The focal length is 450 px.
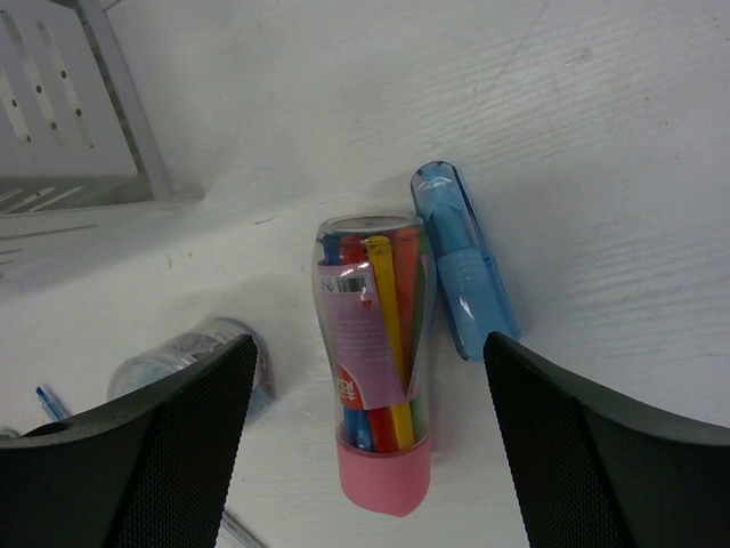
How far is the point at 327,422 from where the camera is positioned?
23.4 centimetres

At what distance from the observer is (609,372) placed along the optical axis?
0.187 metres

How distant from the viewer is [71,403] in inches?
11.42

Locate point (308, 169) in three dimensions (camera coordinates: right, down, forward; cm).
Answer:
(-3.0, -5.1, 20.4)

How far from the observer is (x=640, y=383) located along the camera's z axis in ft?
0.604

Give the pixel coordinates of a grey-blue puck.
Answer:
(195, 355)

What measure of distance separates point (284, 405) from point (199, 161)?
13.3 centimetres

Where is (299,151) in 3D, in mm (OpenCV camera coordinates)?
(-34, -59, 203)

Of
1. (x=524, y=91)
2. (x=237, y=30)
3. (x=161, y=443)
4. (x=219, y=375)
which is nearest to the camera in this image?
(x=161, y=443)

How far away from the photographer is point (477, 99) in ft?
0.578

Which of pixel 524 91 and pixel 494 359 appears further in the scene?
pixel 524 91

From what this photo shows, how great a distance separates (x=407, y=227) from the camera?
161 mm

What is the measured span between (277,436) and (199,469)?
0.495ft

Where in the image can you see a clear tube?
(375,365)

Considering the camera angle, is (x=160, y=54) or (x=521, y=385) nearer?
(x=521, y=385)

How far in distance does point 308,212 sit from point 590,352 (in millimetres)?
137

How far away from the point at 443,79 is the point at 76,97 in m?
0.148

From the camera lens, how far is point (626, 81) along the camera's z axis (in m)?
0.160

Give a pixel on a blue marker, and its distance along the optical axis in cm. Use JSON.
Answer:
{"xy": [462, 275], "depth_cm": 18.2}

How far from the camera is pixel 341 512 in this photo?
0.246 meters
